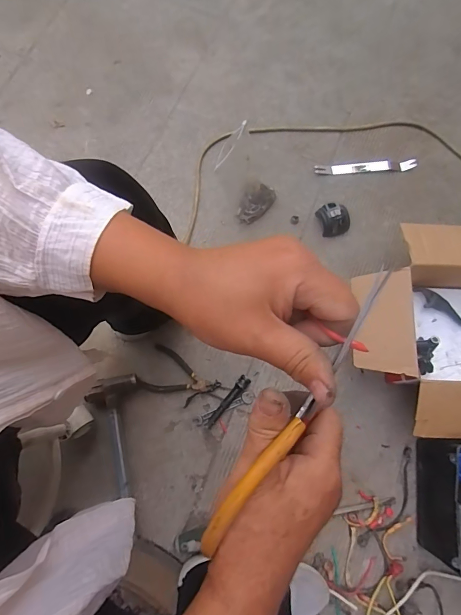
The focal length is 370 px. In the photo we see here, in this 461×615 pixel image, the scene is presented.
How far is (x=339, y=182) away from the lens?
2.938 ft

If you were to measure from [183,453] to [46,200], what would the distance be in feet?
1.979

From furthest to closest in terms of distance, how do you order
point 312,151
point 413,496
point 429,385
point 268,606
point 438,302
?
point 312,151
point 438,302
point 413,496
point 429,385
point 268,606

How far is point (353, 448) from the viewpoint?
0.745m

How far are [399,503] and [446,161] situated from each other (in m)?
0.818

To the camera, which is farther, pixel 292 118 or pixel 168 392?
pixel 292 118

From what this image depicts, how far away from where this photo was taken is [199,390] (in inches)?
29.34

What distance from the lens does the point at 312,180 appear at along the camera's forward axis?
0.892 meters

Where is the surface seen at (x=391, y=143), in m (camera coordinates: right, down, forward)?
(0.409, -0.418, 0.932)

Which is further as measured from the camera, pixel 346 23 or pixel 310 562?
pixel 346 23

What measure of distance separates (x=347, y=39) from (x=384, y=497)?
116.0 centimetres

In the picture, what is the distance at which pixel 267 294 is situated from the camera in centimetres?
19.9

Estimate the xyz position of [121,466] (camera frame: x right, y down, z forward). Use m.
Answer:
(-0.203, 0.297, 0.683)

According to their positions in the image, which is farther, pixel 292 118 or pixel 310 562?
pixel 292 118

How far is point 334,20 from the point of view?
3.403 feet

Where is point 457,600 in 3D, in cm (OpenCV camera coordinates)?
(41.7, 53.6, 66.9)

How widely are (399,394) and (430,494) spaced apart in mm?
197

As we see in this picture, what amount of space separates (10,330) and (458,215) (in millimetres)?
976

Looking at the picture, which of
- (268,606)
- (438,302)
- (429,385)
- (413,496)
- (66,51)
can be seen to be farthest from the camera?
(66,51)

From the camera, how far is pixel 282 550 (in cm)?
20.6

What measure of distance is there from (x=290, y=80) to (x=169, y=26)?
1.385ft

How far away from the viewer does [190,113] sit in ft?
3.163

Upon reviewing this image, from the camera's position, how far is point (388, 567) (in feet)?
2.221
